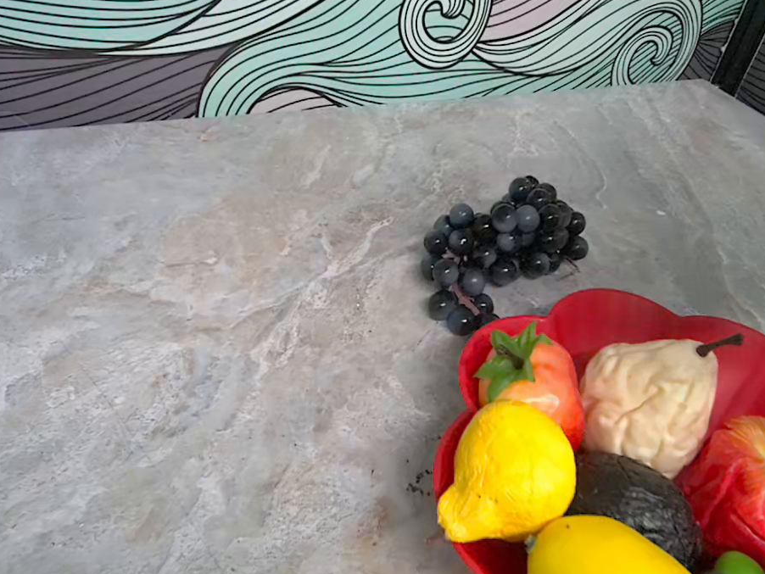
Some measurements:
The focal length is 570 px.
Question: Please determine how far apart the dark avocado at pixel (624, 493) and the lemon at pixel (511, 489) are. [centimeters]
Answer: My estimate is 6cm.

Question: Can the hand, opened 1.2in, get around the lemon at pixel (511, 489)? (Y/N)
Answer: N

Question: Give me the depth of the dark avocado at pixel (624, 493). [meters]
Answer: Looks like 0.26m.

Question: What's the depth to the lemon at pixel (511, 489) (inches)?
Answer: It's about 9in away.

